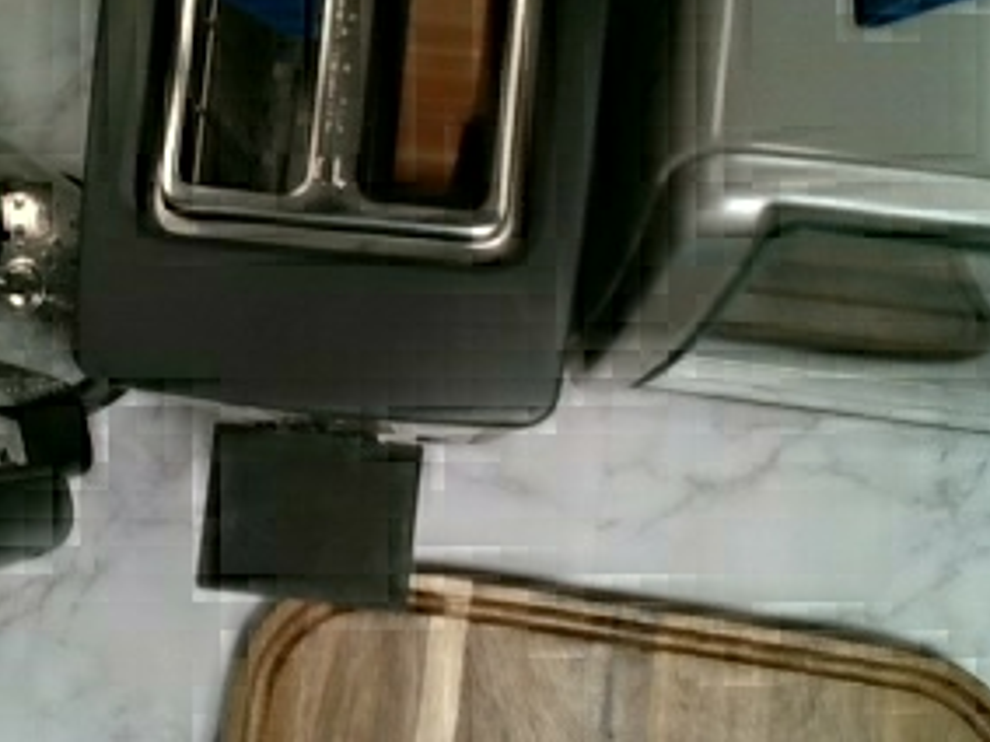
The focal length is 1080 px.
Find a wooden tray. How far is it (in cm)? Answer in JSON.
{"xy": [508, 663], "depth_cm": 42.9}
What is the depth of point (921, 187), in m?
0.24
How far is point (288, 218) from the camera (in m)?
0.29
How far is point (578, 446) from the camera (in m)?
0.45
